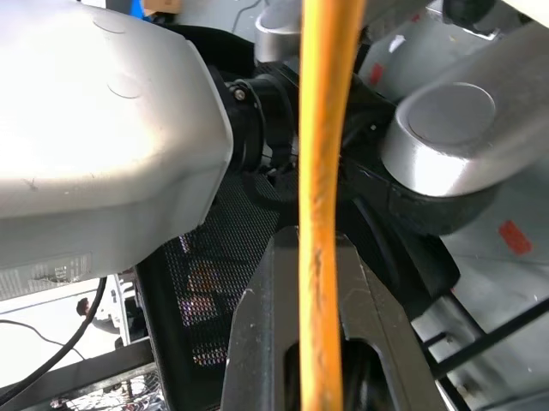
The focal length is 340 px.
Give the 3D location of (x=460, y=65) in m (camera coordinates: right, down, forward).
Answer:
(0.136, -0.102, 0.242)

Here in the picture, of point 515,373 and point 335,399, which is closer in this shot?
point 335,399

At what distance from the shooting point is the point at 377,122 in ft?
0.87

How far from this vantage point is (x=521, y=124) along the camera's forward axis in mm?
203

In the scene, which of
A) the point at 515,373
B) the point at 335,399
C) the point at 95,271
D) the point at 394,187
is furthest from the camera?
the point at 515,373

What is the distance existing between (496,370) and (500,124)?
2.999 ft

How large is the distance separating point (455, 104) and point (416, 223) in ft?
0.30

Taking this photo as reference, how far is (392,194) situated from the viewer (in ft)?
0.85

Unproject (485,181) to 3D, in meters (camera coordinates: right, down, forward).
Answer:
(0.138, -0.016, 0.217)

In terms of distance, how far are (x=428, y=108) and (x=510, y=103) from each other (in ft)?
0.15

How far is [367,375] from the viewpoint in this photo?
0.06 meters

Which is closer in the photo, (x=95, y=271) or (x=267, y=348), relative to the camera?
(x=267, y=348)

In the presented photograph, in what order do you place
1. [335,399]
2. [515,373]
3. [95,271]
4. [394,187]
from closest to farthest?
[335,399] → [95,271] → [394,187] → [515,373]

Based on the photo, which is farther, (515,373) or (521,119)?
(515,373)

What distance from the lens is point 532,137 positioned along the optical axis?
0.20 metres

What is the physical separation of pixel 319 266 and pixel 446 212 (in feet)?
0.73

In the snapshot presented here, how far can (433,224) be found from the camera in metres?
0.26

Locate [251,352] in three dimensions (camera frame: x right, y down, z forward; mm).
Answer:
(-4, 26, 60)

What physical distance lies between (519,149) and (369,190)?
0.10m

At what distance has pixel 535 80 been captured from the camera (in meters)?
0.21

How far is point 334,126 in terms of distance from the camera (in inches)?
2.20

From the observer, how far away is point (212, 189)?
200 mm

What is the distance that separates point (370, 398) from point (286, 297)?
24mm
